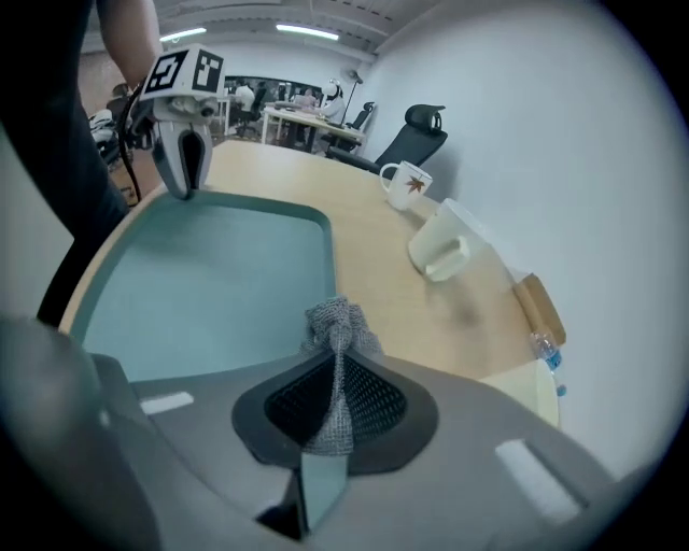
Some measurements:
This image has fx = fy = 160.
Is the spot at <398, 349> in excess of 0.06 m from the lens? Answer yes or no.
=> yes
What's the length of the vector from the spot at <432, 320> to the spot at <332, 265> (m)? Just the number.
=> 0.140
What depth would a depth sensor at the camera report for the spot at <382, 377> (m)? Just the number.
=> 0.068
